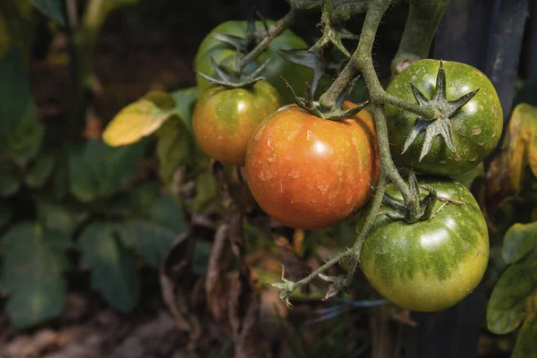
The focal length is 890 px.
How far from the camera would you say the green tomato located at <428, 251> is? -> It's 45.3 cm away.
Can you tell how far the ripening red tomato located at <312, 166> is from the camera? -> The depth is 45.4 cm.
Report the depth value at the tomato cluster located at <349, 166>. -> Maybe 45.7 cm.
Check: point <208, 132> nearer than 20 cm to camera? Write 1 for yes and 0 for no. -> 0
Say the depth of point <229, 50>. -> Looks like 57.2 cm.
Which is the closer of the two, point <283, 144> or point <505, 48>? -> It's point <283, 144>.
